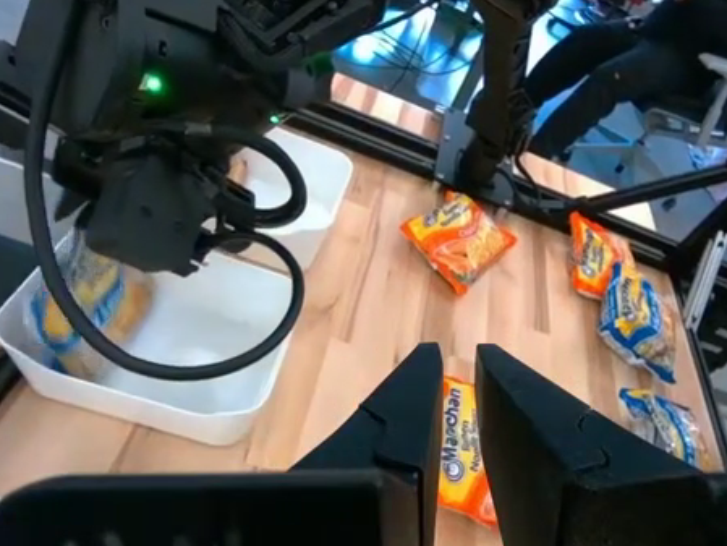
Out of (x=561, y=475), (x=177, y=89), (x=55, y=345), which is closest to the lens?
(x=561, y=475)

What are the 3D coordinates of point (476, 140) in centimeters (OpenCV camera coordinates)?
(16.6, -19.2, 75.0)

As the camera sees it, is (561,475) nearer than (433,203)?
Yes

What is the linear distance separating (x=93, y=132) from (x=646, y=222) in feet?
3.015

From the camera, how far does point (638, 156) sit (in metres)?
2.577

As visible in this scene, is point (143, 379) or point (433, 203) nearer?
point (143, 379)

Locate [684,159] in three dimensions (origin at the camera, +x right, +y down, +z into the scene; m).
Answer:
(1.708, -0.605, 2.639)

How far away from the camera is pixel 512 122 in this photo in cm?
67.2

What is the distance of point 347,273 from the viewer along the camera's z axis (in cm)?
62.2

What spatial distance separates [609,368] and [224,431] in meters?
0.485

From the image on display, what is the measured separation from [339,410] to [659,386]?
0.435 m

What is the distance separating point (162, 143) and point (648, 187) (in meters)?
0.728

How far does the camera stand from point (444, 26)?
9.471ft

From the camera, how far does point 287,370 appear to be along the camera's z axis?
1.690 ft

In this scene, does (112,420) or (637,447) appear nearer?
(637,447)

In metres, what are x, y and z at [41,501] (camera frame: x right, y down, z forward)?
(-0.022, 0.015, 0.037)

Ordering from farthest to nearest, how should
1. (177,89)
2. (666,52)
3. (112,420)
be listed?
(666,52)
(112,420)
(177,89)

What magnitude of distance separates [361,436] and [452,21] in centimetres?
319.4

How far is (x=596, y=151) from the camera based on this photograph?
8.169 feet

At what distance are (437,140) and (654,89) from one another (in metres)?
1.612

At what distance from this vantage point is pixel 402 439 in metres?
0.065

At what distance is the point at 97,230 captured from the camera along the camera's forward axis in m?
0.281

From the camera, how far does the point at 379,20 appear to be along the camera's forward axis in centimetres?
28.2
